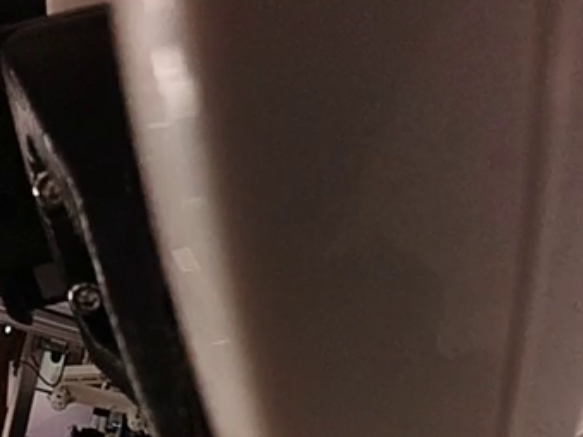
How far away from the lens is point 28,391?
99.0 cm

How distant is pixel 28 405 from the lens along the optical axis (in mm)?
999

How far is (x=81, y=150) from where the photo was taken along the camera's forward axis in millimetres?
66

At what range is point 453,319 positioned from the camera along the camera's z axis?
4.4 cm

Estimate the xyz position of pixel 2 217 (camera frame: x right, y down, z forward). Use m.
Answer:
(-0.058, -0.001, 0.109)

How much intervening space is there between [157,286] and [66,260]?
0.163 feet

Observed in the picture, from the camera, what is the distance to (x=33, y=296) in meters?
0.12

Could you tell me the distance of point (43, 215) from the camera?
0.09 meters

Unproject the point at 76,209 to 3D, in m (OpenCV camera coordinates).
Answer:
(-0.024, -0.001, 0.063)

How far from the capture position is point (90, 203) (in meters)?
0.06

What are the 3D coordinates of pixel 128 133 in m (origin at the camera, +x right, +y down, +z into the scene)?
(-0.019, -0.010, 0.067)

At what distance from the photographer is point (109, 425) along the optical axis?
367.3 centimetres

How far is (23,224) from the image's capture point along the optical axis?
11.1cm
